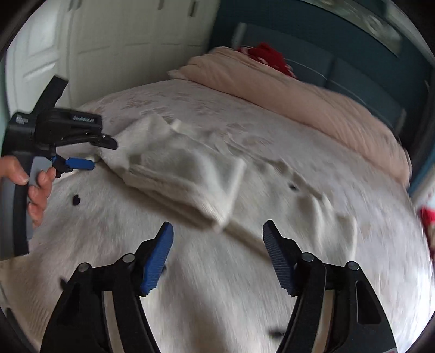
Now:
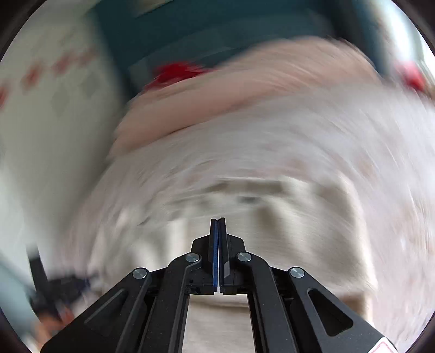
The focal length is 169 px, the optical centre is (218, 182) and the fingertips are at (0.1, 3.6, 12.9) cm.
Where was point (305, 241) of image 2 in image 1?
[322, 238]
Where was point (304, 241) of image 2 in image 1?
[322, 238]
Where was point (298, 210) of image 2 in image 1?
[325, 218]
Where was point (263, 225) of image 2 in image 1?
[302, 210]
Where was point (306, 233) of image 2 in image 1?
[324, 234]
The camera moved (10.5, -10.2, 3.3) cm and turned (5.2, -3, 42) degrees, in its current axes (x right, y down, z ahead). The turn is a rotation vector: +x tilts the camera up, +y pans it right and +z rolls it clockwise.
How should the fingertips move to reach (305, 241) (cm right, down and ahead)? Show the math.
In image 1: (322, 238)
Lens distortion: too large to triangulate
Depth by eye ≈ 17.7 cm
Right of the camera ≈ 10.6 cm
Down from the camera ≈ 7.2 cm
Offset = (right, down, depth) − fingertips = (10.6, 7.2, 17.7) − (0.1, 3.6, 12.9) = (10.5, 3.6, 4.8) cm
If I closed now, would that point be between the fingertips? no
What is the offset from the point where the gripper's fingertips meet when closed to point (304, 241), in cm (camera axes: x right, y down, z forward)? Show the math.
In image 1: (322, 238)
Lens distortion: too large to triangulate
Depth by eye ≈ 17.7 cm
Right of the camera ≈ 10.5 cm
Down from the camera ≈ 7.2 cm
Offset = (right, down, depth) − fingertips = (10.5, 7.2, 17.7) − (0.1, 3.6, 12.9) = (10.4, 3.6, 4.8) cm
If I closed now, would that point be between the fingertips? no
